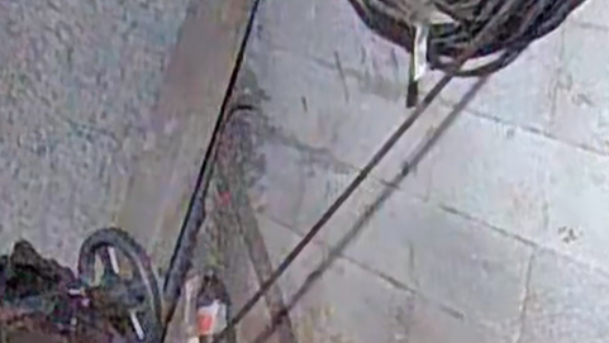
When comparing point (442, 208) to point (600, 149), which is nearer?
point (600, 149)

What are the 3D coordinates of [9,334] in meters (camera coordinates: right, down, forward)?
(-0.331, 0.183, 1.126)

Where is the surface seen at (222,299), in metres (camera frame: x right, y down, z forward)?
(-0.200, 0.312, 2.411)

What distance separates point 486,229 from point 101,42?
0.94 m

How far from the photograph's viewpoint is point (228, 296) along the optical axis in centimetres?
240.9

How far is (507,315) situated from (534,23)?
587 millimetres

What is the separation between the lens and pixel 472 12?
146.8 cm

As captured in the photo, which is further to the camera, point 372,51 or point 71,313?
point 372,51

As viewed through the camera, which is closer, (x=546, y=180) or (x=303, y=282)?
(x=546, y=180)

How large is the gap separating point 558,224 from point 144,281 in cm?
69.8

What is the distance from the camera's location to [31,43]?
80.80 inches

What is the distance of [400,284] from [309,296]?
0.29 metres

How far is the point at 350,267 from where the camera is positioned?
6.534 ft

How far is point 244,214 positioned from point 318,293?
346 mm

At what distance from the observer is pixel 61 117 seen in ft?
6.93

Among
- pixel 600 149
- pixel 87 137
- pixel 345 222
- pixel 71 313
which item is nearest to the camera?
pixel 71 313

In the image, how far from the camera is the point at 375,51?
182.4cm

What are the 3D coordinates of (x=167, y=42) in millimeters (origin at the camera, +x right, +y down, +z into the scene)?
(-308, -293, 2183)

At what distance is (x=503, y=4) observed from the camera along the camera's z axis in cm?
141.5

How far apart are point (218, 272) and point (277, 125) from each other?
45.8cm

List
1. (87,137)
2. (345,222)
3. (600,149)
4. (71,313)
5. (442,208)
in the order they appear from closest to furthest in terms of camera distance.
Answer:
(71,313) → (600,149) → (442,208) → (345,222) → (87,137)

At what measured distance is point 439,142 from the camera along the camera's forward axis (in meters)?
1.64

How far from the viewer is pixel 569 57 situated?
4.764 ft
